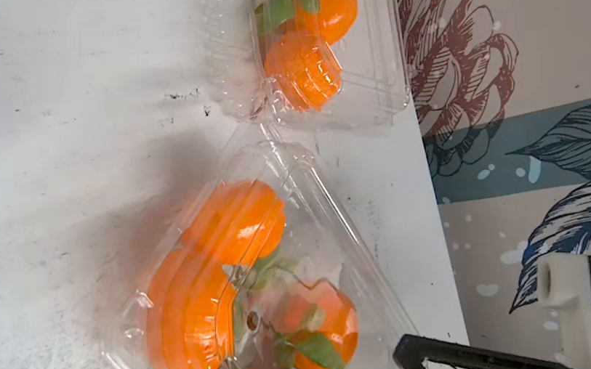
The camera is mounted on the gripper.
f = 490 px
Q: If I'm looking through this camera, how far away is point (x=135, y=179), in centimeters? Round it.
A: 28 centimeters
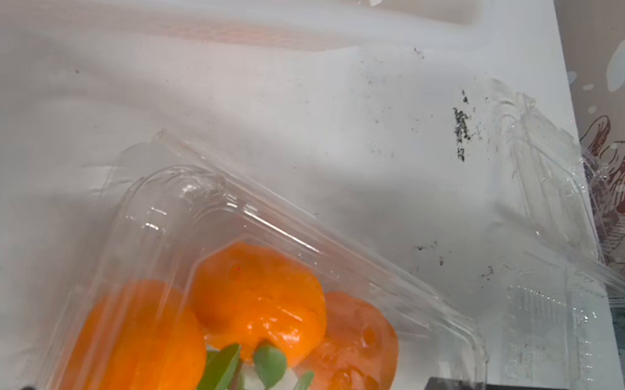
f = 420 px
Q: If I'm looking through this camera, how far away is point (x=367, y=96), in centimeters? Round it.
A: 33 centimeters
